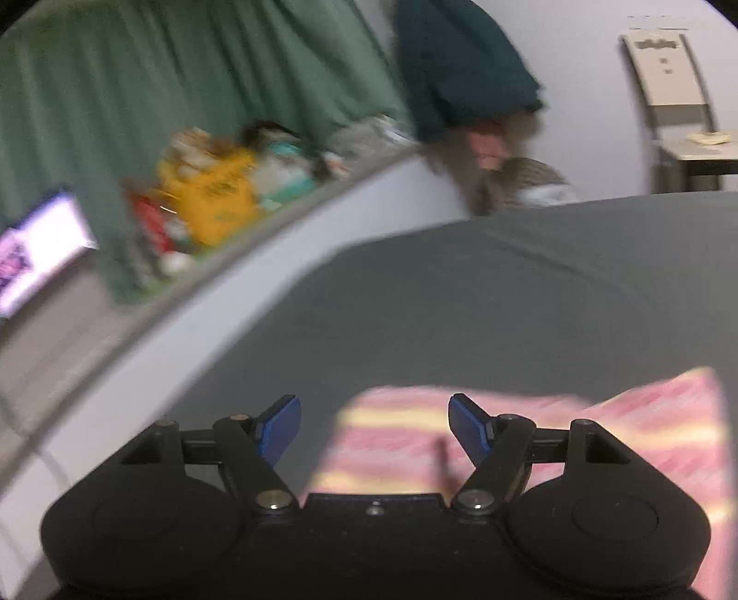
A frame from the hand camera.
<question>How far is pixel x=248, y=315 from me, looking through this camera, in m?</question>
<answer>0.673 metres</answer>
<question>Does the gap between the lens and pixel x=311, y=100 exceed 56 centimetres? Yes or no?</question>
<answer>Yes</answer>
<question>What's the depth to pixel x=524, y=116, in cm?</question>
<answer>126.7 centimetres</answer>
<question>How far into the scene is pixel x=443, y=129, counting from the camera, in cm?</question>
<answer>114.7 centimetres</answer>
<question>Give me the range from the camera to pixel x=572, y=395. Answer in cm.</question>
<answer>22.8 centimetres</answer>
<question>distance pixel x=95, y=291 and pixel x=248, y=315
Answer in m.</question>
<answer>0.323 metres</answer>
